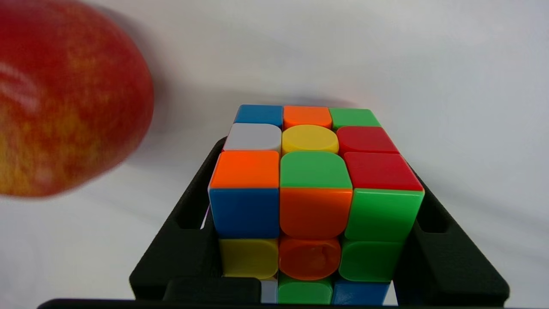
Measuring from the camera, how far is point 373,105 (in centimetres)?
14.5

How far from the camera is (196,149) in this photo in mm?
172

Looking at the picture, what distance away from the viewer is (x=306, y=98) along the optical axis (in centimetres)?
15.0
